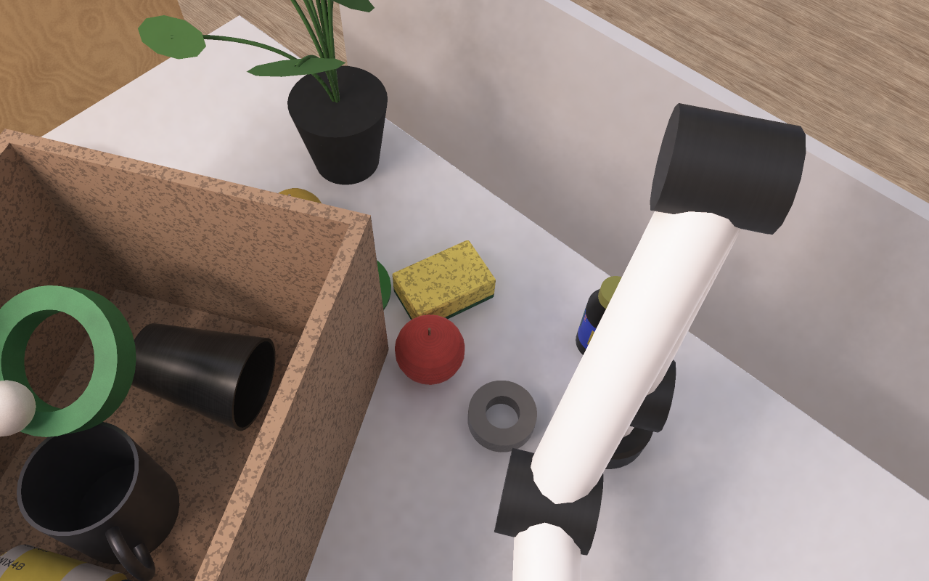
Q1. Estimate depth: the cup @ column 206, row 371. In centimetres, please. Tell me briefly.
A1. 62.3cm or so.

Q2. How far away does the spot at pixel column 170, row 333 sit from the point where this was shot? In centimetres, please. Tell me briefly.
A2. 64.8cm from the camera.

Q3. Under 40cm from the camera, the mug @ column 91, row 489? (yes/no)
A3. no

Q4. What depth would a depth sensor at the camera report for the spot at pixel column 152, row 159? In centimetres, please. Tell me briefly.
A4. 84.7cm from the camera.

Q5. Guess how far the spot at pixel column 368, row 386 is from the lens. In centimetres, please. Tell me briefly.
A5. About 67.6cm.

